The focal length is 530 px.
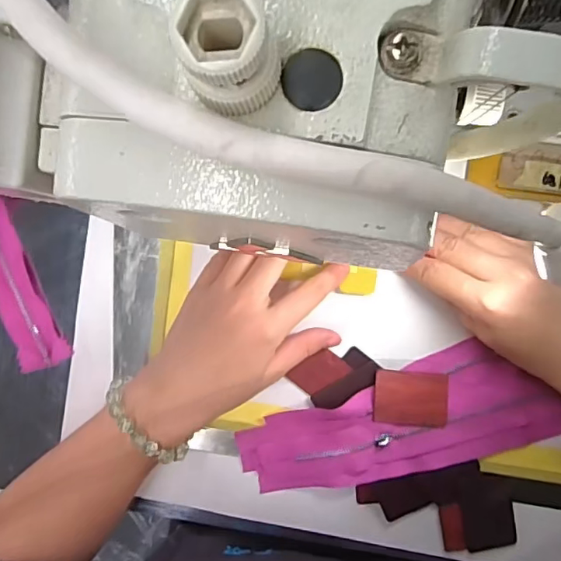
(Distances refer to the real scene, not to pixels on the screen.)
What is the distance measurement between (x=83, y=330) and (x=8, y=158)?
274mm

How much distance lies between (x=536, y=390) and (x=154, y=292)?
0.894ft

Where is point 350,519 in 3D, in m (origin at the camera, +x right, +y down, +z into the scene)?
(0.051, 0.173, 0.383)

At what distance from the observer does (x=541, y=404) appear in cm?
35.7

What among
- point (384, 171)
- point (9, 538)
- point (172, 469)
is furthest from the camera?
point (172, 469)

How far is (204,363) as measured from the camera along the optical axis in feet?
1.052

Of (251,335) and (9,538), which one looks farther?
(9,538)

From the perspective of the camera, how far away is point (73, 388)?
0.397 meters

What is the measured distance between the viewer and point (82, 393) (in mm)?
397

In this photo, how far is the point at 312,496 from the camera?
0.387 metres

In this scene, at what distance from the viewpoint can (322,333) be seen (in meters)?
0.350

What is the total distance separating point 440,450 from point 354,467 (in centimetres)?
6.1

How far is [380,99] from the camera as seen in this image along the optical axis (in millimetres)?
114

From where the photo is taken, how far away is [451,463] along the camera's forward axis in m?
0.371

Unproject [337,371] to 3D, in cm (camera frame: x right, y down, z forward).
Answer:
(4.0, 6.4, 37.2)

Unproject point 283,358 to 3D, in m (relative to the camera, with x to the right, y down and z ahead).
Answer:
(0.002, 0.051, 0.349)

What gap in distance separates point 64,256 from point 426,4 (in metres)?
0.335

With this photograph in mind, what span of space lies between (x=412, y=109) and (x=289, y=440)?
0.304 meters

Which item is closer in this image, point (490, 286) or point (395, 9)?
point (395, 9)

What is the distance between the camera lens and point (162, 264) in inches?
14.97

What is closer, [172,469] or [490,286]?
[490,286]

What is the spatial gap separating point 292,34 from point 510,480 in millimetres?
364

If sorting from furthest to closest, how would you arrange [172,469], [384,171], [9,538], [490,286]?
[172,469] > [9,538] > [490,286] > [384,171]
